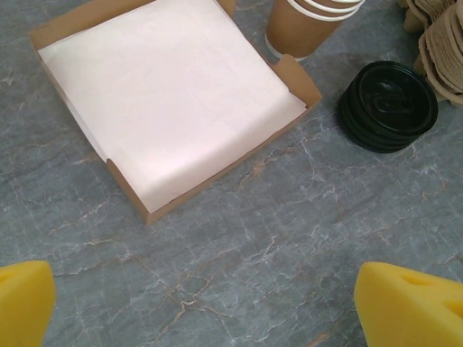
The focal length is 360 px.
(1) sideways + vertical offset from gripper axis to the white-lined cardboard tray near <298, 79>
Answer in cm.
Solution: right 9.7, then down 2.6
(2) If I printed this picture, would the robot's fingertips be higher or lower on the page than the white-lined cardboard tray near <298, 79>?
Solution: lower
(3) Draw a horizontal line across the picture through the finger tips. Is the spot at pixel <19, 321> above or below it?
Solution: below
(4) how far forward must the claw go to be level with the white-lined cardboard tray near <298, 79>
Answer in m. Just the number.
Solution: 0.296
